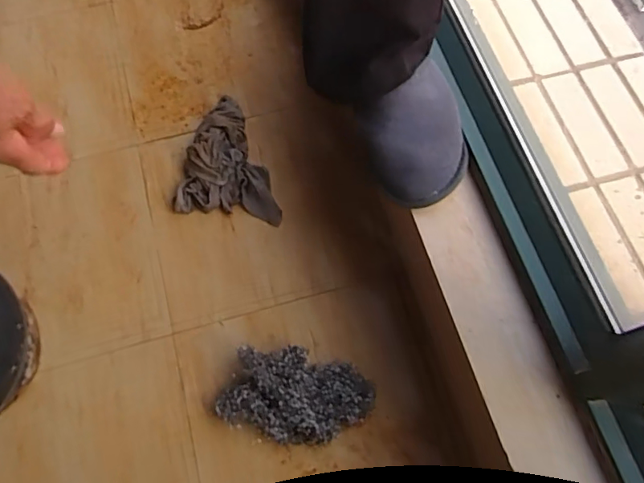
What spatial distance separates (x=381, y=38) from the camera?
489mm

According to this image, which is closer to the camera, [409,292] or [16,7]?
[409,292]

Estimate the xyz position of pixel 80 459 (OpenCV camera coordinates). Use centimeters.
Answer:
(-28.5, 25.8, 60.5)

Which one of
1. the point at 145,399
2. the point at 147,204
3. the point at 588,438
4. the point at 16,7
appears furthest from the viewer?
the point at 16,7

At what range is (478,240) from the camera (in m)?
0.538

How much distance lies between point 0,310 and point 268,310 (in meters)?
0.307

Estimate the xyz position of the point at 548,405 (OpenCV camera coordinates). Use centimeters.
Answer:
(21.1, 15.3, 47.7)

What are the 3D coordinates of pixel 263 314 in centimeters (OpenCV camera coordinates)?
(-7.6, 9.5, 66.7)

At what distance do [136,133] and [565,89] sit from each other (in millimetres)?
597

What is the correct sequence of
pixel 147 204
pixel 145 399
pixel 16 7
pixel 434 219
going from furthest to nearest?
pixel 16 7 > pixel 147 204 > pixel 145 399 > pixel 434 219

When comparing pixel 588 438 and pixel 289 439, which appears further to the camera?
pixel 289 439

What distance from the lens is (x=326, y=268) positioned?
0.692m

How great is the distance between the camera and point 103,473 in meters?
0.598

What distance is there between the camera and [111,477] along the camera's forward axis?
596 millimetres

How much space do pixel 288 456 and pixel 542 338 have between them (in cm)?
31.7

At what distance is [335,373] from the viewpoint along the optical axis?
2.052 ft

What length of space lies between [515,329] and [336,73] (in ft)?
0.999

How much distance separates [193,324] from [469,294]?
35.2cm

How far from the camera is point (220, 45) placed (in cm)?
82.9

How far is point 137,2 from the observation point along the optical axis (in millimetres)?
868

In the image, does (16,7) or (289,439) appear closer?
(289,439)

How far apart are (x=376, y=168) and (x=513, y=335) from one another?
223mm

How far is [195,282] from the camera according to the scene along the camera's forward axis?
26.94 inches
